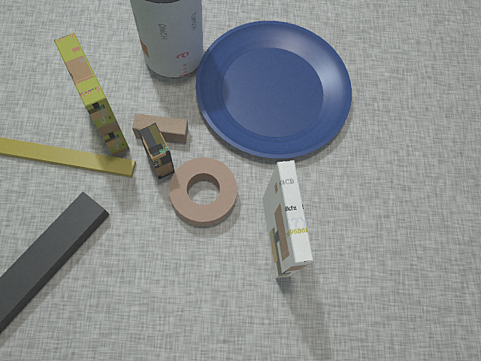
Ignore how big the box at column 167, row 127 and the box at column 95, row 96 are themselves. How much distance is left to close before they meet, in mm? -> 11 mm.
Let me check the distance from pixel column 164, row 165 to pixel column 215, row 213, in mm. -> 67 mm.
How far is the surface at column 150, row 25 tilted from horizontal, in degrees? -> 90 deg.
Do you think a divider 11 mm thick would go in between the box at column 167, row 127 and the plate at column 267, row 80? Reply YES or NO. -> YES.
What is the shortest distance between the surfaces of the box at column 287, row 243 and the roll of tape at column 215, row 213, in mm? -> 27 mm.
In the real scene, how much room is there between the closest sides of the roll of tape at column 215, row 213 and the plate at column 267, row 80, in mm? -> 23 mm.
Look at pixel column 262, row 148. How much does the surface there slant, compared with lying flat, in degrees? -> 25 deg.
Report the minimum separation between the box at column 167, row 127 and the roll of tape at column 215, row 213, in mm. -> 27 mm.
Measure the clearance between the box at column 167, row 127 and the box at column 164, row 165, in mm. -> 8 mm.
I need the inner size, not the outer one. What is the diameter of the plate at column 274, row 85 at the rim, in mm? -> 161 mm.
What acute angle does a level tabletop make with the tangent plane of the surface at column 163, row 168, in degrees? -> 90 deg.
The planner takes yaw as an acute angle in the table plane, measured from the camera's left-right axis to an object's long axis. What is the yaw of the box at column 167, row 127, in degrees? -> 6 deg.
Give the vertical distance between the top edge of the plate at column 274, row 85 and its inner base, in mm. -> 11 mm.
